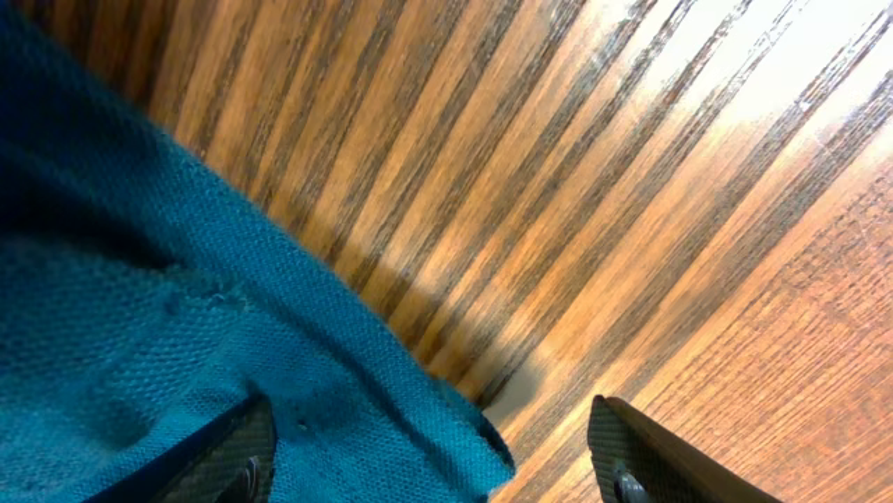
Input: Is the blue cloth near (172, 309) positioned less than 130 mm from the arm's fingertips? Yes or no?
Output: Yes
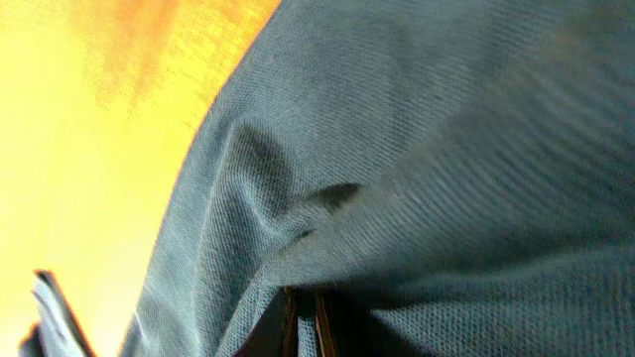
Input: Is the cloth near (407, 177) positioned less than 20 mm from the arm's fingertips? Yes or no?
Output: No
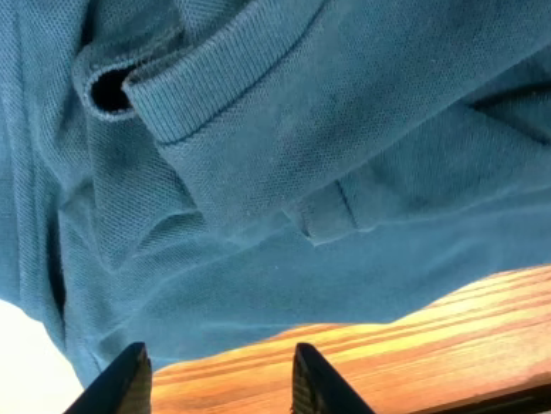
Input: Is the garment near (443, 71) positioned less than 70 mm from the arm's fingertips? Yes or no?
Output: No
